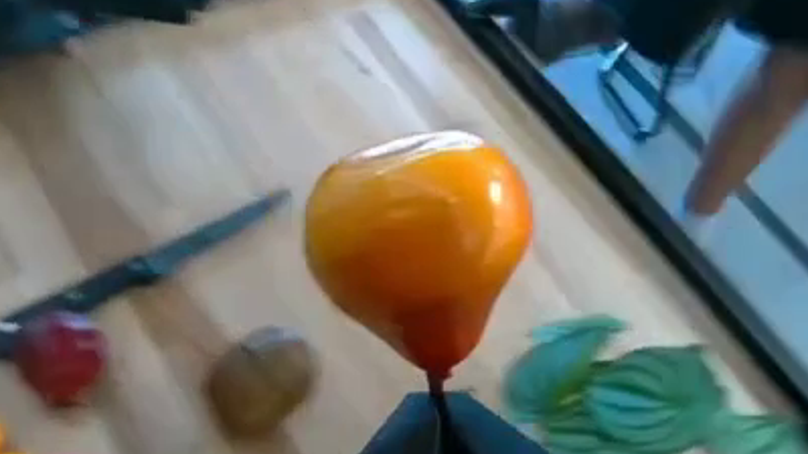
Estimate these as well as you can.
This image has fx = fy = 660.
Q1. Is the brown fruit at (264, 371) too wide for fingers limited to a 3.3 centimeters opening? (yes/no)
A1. yes

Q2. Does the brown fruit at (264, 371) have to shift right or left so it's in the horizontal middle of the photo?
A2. right

